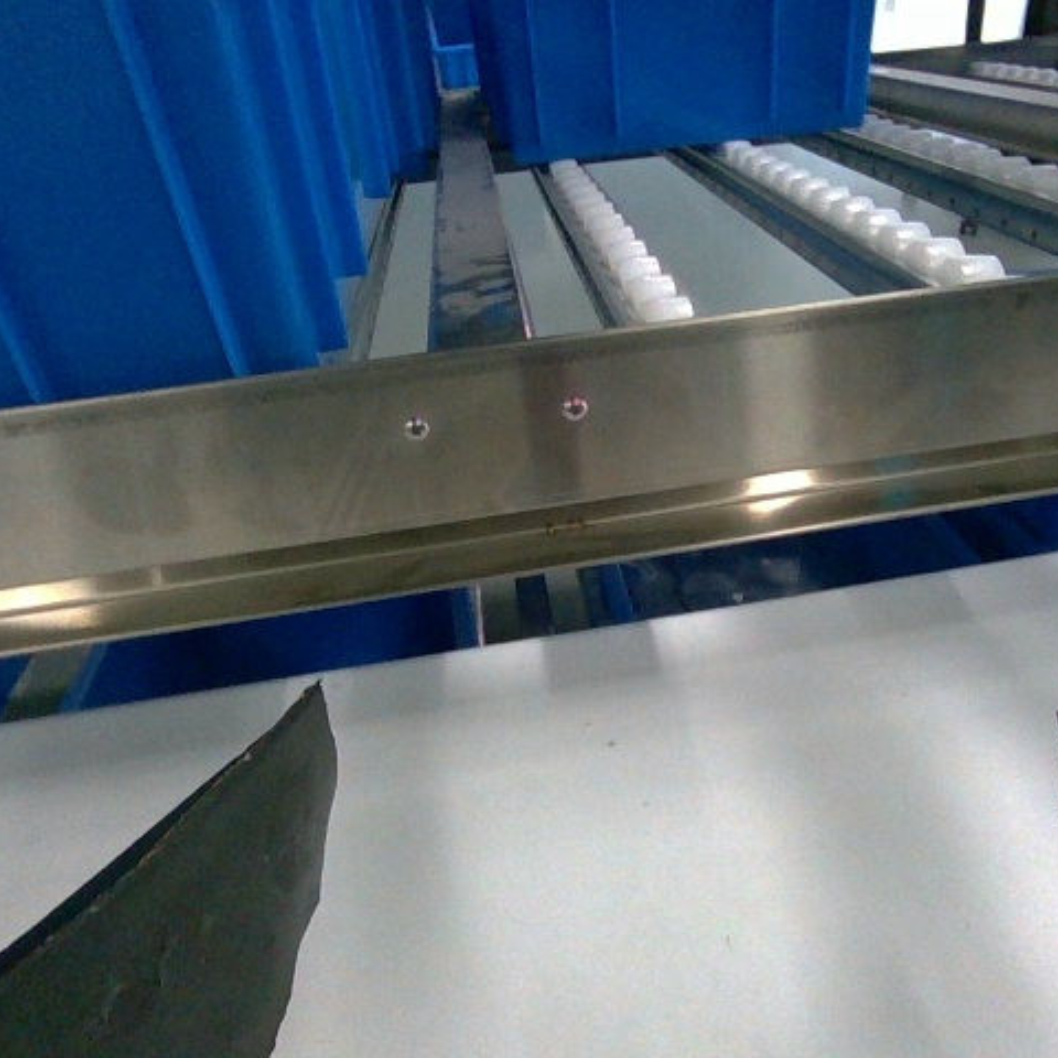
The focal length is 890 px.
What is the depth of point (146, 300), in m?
0.279
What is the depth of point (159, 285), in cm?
27.6
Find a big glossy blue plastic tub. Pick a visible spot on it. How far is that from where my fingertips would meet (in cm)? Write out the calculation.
Where the fingertips would meet: at (688, 746), depth: about 10.0 cm
Big glossy blue plastic tub: at (589, 78), depth: about 71.9 cm
Forward = object depth - fingertip depth = 71.9 - 10.0 = 61.9 cm
Right of the fingertips: about -2.6 cm
Down from the fingertips: about -40.2 cm
Distance = sqrt(forward^2 + right^2 + down^2) = sqrt(61.9^2 + (-2.6)^2 + (-40.2)^2) = 73.9 cm
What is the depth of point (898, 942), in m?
0.314
